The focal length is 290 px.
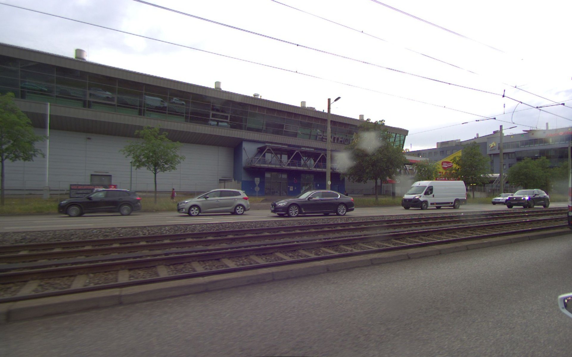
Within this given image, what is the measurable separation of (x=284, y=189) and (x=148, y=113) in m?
26.3

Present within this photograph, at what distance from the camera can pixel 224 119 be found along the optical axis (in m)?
44.8

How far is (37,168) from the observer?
117 feet

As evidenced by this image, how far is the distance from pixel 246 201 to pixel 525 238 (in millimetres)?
14343

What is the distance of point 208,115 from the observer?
142ft

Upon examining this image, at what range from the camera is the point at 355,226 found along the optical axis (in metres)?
10.7

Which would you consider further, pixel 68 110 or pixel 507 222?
pixel 68 110

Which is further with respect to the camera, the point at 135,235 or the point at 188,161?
the point at 188,161

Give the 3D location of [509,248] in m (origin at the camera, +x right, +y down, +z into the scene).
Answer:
(5.14, 1.51, 6.81)

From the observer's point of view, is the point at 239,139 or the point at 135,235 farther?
the point at 239,139

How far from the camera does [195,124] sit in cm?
4237

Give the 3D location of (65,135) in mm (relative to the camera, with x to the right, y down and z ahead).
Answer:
(-28357, -5508, 37304)

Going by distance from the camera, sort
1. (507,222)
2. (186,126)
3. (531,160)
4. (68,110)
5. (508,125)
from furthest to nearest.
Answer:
(531,160), (508,125), (186,126), (68,110), (507,222)

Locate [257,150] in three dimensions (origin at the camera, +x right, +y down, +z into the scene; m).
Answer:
(-5.07, -4.83, 48.84)

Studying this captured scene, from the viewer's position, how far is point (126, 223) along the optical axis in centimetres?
1167

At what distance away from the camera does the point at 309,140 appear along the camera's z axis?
54.1 m

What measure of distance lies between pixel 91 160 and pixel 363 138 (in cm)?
3500

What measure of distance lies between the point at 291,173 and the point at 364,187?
2349cm

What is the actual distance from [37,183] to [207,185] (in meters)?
21.1

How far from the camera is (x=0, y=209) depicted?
20.6 m

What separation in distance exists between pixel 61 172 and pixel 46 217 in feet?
90.4

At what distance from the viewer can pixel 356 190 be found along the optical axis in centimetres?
6303

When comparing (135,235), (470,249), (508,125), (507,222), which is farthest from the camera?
(508,125)
